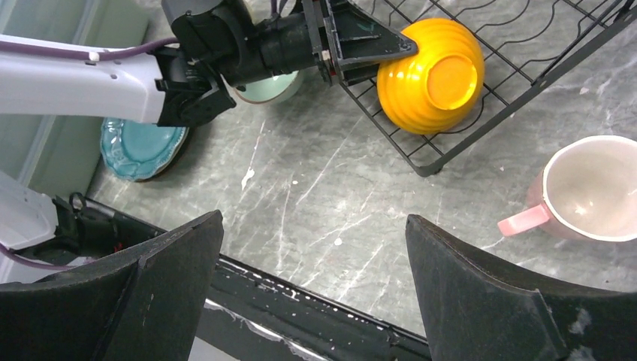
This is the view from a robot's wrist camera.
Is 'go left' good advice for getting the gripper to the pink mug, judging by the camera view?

no

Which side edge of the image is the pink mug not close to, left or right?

left

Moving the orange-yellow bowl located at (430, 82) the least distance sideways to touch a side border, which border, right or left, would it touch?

right

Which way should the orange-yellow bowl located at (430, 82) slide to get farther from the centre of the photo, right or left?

right

